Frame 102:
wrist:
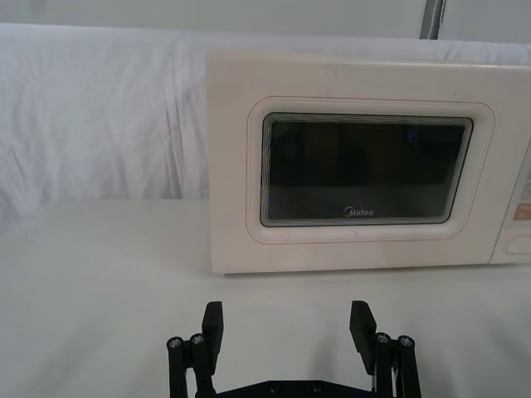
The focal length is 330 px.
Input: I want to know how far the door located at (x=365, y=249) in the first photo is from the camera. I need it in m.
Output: 0.396 meters
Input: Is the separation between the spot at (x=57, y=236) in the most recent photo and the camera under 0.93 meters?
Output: Yes
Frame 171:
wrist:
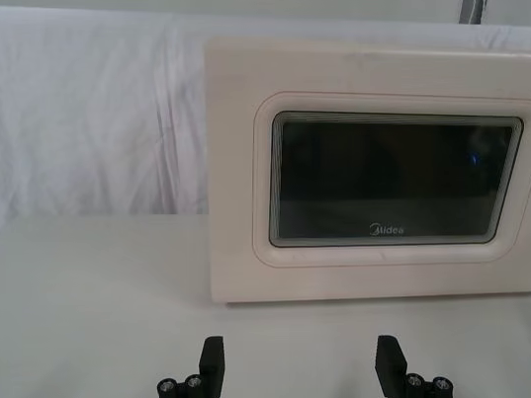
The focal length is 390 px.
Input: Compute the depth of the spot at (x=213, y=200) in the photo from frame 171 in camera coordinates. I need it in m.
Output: 0.347 meters
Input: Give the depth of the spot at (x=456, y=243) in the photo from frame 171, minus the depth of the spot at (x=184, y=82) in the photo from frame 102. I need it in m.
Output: -0.246 meters
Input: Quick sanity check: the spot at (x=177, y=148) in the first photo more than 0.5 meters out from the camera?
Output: Yes
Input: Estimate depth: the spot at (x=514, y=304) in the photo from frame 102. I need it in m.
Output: 0.369 meters
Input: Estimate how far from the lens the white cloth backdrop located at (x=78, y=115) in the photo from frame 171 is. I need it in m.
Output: 0.657 meters
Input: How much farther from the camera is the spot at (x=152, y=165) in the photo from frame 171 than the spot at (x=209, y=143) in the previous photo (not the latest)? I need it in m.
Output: 0.369 meters
